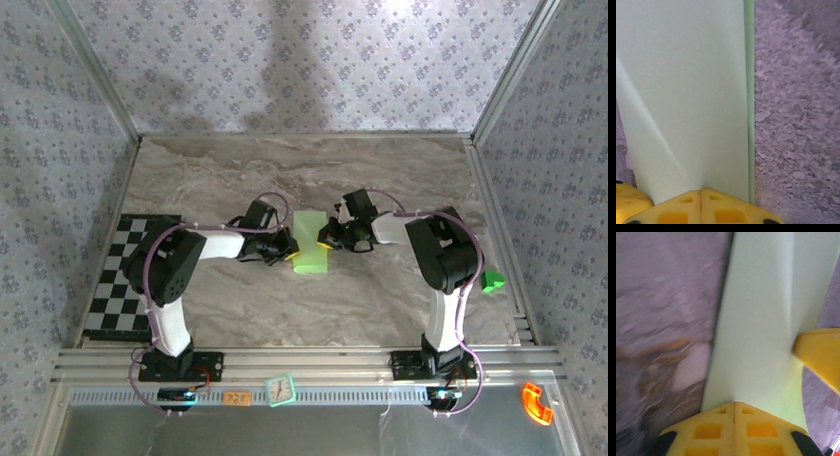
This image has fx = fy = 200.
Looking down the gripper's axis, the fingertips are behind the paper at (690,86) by 10 millimeters.
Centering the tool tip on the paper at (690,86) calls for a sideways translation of 5 millimeters to the left.
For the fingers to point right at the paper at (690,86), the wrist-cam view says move up.
